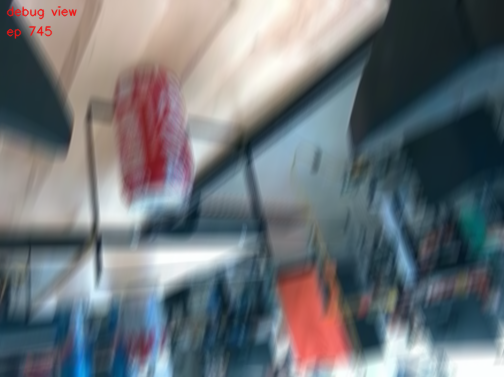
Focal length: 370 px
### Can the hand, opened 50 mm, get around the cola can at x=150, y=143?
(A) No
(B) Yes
A

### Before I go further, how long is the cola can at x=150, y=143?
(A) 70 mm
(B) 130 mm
B

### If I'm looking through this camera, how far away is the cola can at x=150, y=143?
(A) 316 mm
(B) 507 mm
A

